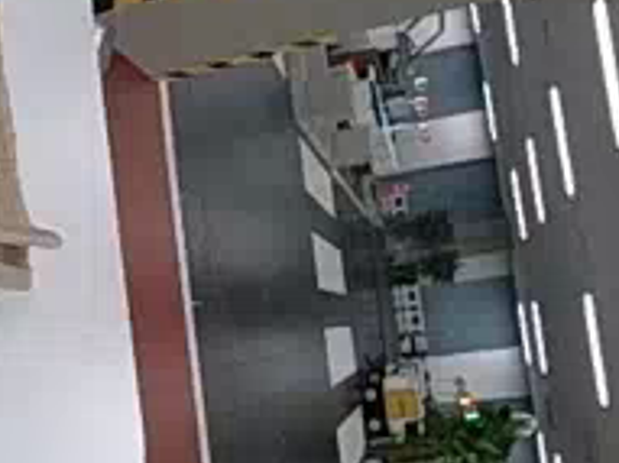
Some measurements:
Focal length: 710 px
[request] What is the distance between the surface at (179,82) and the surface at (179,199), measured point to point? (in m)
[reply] 0.66 m
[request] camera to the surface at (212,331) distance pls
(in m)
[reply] 3.41 m
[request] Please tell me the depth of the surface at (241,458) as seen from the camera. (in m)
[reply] 3.57 m
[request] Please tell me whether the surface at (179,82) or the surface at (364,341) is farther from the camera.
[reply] the surface at (364,341)
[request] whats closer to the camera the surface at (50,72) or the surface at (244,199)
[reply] the surface at (50,72)
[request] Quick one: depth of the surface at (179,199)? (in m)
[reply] 3.24 m
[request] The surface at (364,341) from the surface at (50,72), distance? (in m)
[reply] 9.81 m
